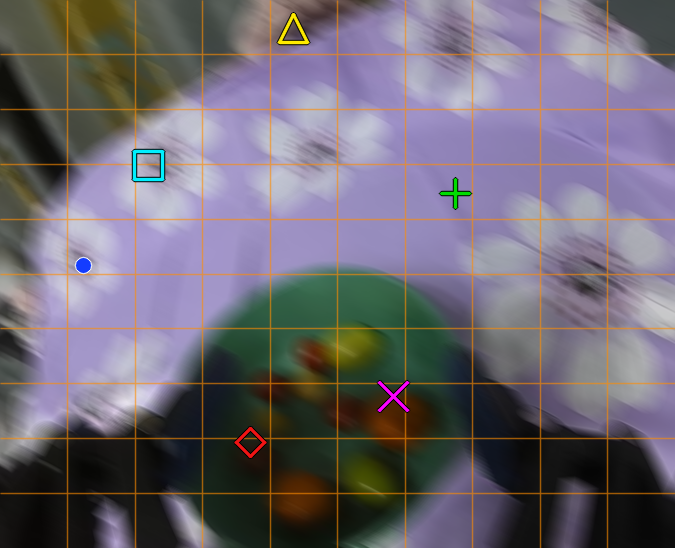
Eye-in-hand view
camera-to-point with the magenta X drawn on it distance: 0.210 metres
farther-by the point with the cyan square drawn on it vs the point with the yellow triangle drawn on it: 0.098 metres
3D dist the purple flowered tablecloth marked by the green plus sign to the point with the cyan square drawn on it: 0.547 metres
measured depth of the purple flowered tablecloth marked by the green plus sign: 0.374 metres
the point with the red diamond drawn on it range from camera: 0.249 metres
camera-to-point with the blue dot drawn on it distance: 0.609 metres
